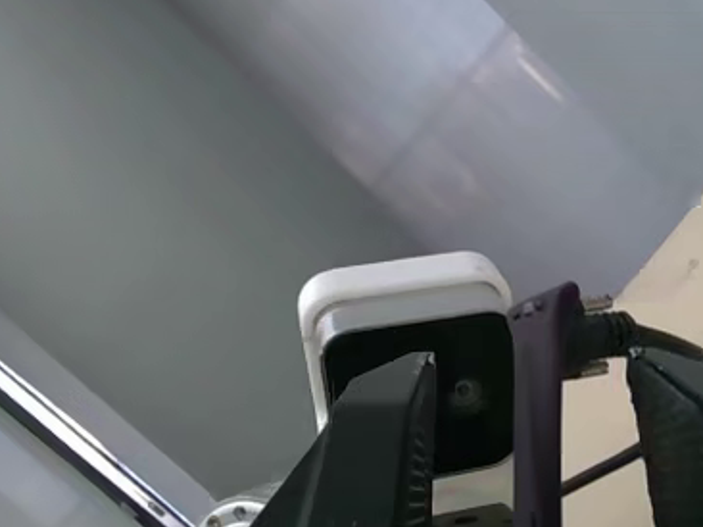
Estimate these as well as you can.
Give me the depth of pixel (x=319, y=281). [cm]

Approximately 17.1 centimetres.

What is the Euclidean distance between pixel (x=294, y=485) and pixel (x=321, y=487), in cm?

It comes to 0.3 centimetres.

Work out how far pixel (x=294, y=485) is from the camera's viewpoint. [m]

Roughly 0.069 metres.

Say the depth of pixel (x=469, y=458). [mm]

Depth: 168 millimetres.

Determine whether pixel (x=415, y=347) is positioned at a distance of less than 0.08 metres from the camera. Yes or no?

no

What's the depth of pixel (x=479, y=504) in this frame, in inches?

6.8 inches or so.

